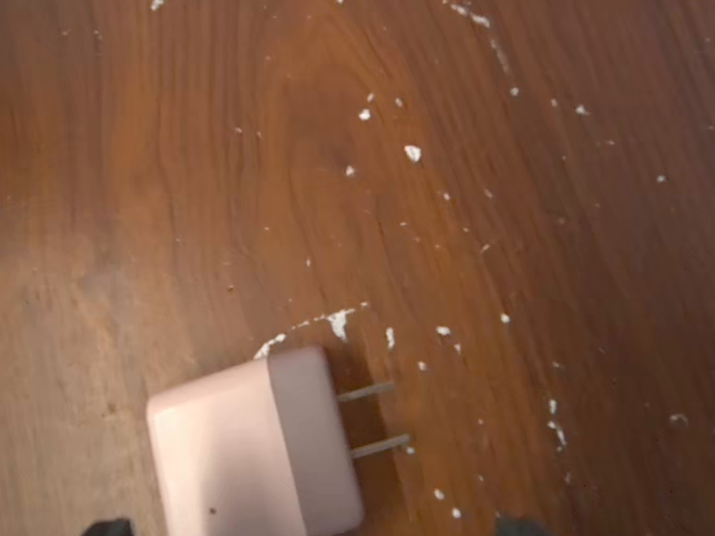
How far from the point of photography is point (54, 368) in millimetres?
152

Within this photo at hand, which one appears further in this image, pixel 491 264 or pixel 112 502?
pixel 491 264

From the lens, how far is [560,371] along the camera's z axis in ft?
0.552

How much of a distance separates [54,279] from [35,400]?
0.110 ft

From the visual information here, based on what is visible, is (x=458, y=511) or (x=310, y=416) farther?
(x=458, y=511)

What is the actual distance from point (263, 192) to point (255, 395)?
62 millimetres

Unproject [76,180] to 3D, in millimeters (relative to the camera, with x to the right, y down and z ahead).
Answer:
(-89, -26, 161)

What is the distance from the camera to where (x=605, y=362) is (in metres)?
0.170

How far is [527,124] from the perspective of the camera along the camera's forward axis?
0.589 ft

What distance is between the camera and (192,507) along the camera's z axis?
127mm

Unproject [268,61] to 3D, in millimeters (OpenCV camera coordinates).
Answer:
(-29, -63, 174)

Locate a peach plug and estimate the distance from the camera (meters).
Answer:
[246,457], 0.129 meters

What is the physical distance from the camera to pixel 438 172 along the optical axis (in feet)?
0.572

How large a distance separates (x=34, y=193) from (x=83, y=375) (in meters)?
0.056

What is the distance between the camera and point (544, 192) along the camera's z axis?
0.176 meters

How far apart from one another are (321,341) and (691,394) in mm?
104

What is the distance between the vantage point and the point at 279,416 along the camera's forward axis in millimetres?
131
